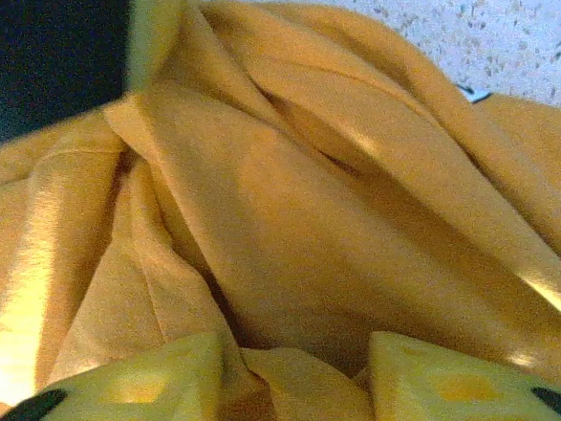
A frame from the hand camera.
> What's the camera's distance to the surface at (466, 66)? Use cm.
14.8
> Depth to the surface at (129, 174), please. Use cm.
12.7
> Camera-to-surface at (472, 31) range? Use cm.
14.7
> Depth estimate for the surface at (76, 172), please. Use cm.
12.2
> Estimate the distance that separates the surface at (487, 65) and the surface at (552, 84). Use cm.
2.6
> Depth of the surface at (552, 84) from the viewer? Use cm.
14.2
